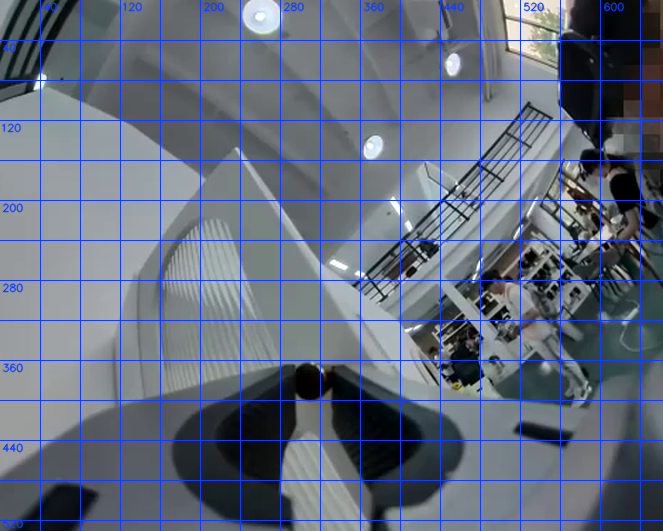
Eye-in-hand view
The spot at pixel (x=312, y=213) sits 19.5 feet from the camera.
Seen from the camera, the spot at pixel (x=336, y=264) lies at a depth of 21.5 feet.
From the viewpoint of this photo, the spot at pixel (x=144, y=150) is 3.6 feet away.
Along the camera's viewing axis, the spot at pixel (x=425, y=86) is 13.5 feet out.
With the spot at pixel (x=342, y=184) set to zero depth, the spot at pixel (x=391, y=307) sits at -2.8 feet.
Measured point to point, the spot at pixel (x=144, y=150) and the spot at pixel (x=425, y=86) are 19.5 feet apart.
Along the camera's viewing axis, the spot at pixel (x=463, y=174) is 15.8 feet out.
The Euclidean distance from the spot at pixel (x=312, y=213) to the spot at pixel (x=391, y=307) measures 10.9 feet.
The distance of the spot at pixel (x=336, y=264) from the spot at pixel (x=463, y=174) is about 14.3 feet.
